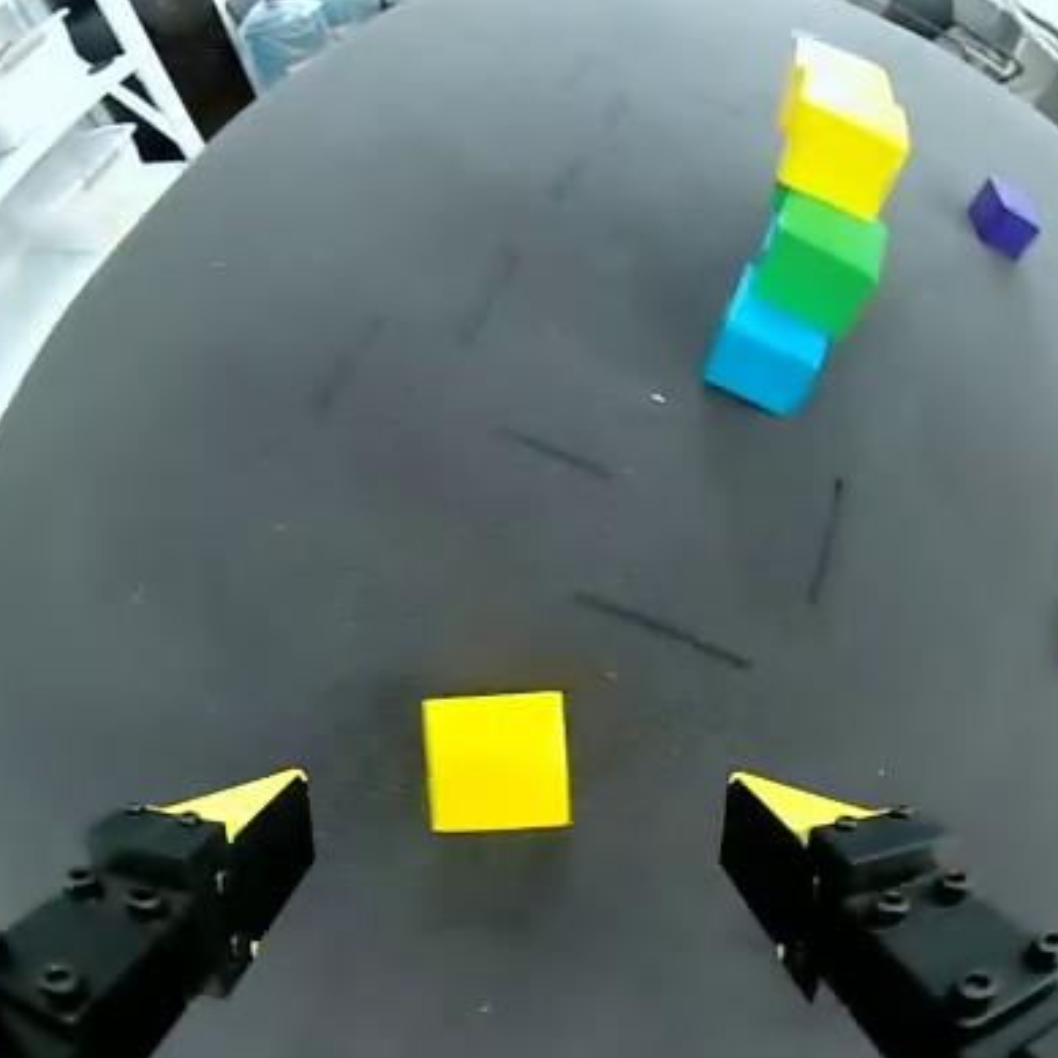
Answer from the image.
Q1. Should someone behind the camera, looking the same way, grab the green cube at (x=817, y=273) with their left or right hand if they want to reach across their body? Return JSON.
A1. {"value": "left"}

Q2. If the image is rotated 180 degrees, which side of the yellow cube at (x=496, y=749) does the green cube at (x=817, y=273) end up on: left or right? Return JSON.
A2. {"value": "left"}

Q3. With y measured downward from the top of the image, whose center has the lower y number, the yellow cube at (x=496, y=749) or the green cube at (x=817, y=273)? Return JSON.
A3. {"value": "the green cube"}

